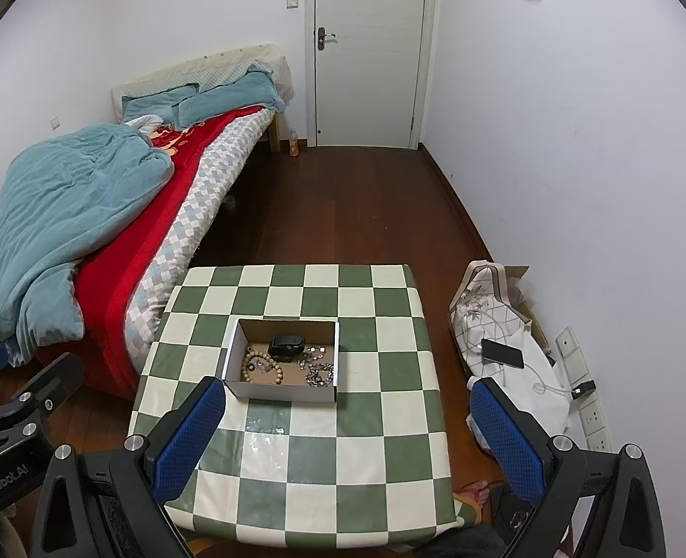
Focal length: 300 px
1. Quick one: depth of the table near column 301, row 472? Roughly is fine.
Estimated at 38 cm.
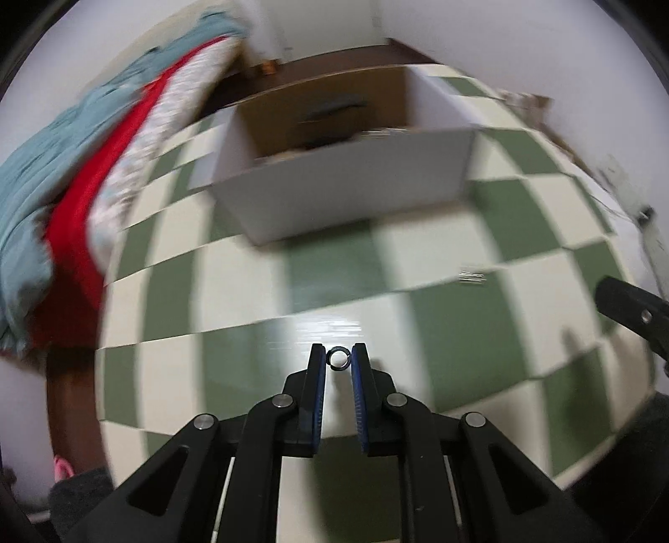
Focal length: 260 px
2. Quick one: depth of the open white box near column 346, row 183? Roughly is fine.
Estimated at 15 cm.
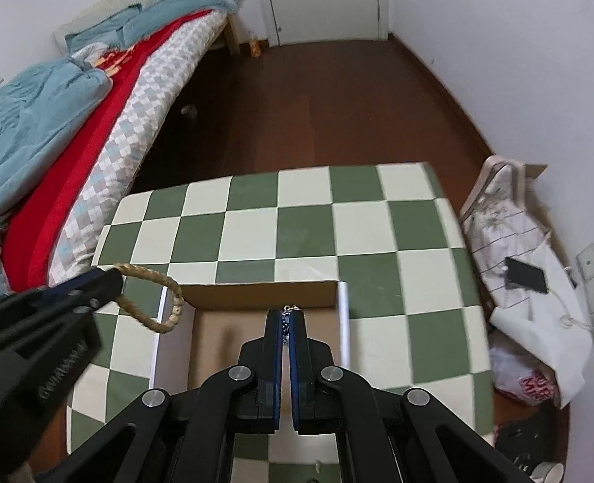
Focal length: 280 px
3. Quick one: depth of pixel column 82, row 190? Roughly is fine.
Estimated at 45 cm.
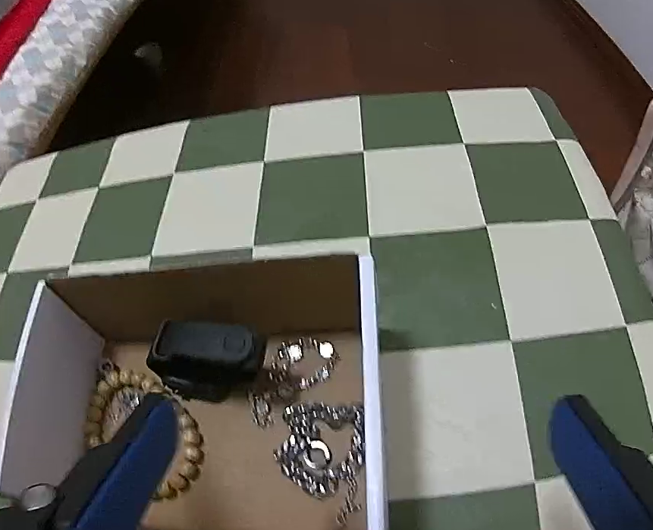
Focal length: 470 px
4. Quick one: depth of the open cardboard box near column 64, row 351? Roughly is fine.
Estimated at 23 cm.
